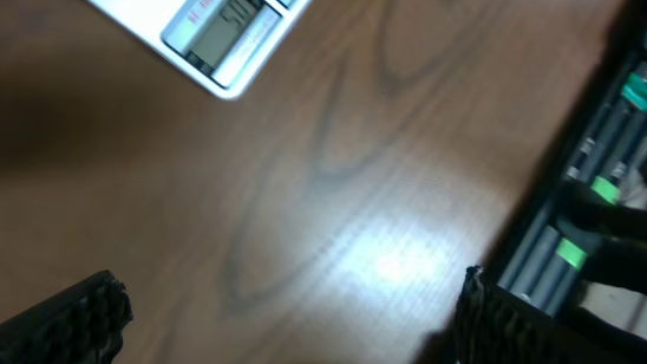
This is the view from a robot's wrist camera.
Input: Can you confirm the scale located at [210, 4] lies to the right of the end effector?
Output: no
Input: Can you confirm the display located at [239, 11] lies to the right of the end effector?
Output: no
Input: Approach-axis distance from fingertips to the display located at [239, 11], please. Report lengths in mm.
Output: 211 mm
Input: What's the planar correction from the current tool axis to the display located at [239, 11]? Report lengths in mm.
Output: left by 39 mm, then up by 50 mm
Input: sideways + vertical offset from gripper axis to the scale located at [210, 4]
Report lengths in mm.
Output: left by 57 mm, then up by 55 mm
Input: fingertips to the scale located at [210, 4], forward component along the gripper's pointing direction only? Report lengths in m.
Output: 0.21 m
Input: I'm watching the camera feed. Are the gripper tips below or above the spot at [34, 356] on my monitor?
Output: above
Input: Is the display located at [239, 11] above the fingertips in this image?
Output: yes
